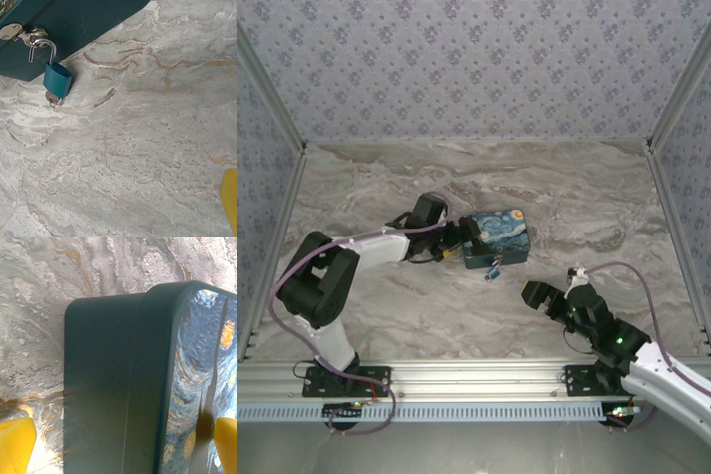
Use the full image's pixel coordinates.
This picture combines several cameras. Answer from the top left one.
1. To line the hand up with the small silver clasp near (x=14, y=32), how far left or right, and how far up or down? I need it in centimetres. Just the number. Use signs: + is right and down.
(-5, -3)
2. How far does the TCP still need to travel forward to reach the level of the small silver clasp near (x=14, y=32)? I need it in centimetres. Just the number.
11
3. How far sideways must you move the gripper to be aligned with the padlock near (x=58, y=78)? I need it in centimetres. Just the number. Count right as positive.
-3
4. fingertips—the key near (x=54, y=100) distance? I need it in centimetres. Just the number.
15
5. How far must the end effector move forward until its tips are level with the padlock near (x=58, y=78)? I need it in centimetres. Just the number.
12
